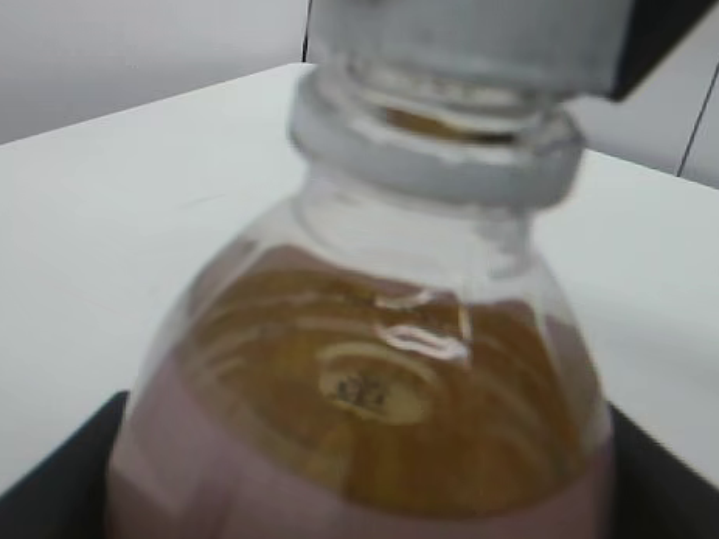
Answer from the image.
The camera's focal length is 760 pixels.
Pixel column 143, row 39 or pixel column 30, row 149, which one's closer?
=> Pixel column 30, row 149.
Pixel column 166, row 47 or pixel column 193, row 131, which one's closer?
=> Pixel column 193, row 131.
Pixel column 117, row 106 or pixel column 16, row 179, which one's closer?
=> Pixel column 16, row 179.
